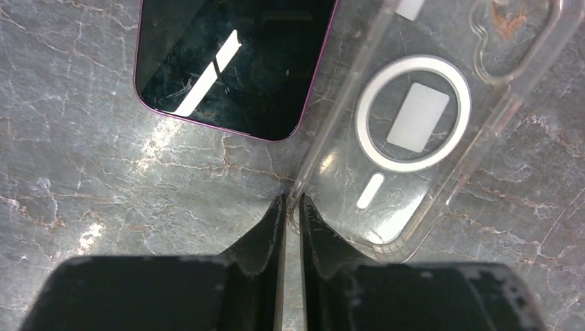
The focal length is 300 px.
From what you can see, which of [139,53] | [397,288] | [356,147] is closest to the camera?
[397,288]

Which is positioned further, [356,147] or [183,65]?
[356,147]

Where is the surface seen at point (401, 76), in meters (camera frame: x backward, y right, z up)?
(-0.135, 0.047, 0.041)

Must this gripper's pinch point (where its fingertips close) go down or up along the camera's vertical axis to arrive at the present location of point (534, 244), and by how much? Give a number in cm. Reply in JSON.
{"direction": "down", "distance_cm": 2.9}

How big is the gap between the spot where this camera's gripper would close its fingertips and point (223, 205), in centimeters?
3.6

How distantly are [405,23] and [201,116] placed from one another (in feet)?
0.32

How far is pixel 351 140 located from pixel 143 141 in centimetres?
9.7

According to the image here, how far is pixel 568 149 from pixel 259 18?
0.17 metres

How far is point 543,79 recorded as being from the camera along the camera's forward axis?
0.14m

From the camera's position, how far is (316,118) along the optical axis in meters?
0.14

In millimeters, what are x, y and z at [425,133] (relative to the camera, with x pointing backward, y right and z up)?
(-146, 63, 16)

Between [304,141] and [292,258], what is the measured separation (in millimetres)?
55

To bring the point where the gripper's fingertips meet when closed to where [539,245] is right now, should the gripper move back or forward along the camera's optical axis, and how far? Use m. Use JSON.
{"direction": "forward", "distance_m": 0.029}

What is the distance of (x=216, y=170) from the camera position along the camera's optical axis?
144 millimetres

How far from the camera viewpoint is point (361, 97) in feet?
0.45

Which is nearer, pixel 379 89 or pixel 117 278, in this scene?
pixel 117 278

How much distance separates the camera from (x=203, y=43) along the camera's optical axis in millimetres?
117

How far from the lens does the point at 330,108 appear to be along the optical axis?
0.452ft

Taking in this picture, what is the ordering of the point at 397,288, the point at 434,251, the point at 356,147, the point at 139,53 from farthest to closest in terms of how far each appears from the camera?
the point at 434,251 > the point at 356,147 > the point at 139,53 > the point at 397,288

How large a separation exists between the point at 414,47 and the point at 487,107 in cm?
4.9

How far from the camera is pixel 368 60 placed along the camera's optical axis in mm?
131

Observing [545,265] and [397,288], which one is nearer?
[397,288]

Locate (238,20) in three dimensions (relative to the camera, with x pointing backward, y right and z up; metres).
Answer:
(-0.115, -0.023, 0.057)

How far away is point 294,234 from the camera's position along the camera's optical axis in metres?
0.12

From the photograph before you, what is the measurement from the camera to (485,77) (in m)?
0.14

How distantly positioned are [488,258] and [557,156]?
0.227ft

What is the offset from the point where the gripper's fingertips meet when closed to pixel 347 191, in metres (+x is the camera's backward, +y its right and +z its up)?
(-0.005, 0.028, 0.006)
